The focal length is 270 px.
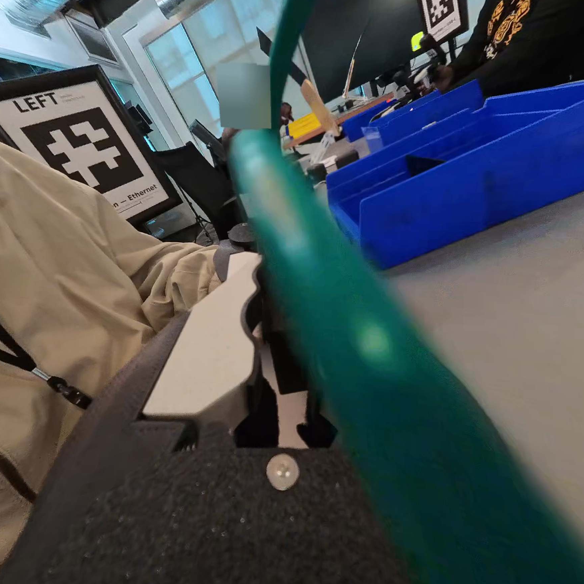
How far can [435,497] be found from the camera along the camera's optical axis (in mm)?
48

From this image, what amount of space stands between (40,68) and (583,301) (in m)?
4.825

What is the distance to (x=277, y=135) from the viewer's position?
12.3cm

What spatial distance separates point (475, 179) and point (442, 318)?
16.2 cm

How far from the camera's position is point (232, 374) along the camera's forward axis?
0.072 metres

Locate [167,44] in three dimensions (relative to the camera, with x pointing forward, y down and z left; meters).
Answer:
(3.883, -3.673, 1.856)

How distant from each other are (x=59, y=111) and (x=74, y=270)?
0.417m

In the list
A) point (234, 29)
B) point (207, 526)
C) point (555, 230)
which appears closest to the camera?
point (207, 526)

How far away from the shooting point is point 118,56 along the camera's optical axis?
3754 millimetres

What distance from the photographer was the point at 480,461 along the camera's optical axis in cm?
5.6

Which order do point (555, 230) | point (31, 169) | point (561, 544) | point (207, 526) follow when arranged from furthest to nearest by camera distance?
point (31, 169) → point (555, 230) → point (561, 544) → point (207, 526)

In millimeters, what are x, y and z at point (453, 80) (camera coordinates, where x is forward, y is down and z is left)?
(992, -783, -596)

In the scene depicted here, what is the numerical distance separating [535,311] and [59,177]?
22.88 inches

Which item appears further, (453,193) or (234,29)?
(234,29)

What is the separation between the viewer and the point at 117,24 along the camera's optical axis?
361.9 centimetres

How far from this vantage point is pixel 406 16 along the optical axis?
9.390ft

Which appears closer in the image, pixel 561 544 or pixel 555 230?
pixel 561 544

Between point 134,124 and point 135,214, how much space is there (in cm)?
20.4

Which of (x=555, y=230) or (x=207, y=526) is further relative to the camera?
(x=555, y=230)

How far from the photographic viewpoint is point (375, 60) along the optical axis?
3117 mm

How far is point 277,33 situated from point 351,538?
108mm

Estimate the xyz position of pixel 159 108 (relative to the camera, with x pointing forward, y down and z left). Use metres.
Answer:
(4.146, -2.887, 2.092)

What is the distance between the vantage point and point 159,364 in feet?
0.247
